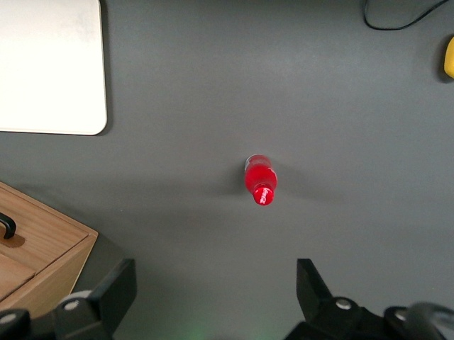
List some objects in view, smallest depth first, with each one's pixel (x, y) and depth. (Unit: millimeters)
- red bottle: [260, 179]; 398 mm
- wooden drawer box: [47, 252]; 481 mm
- white board: [52, 75]; 528 mm

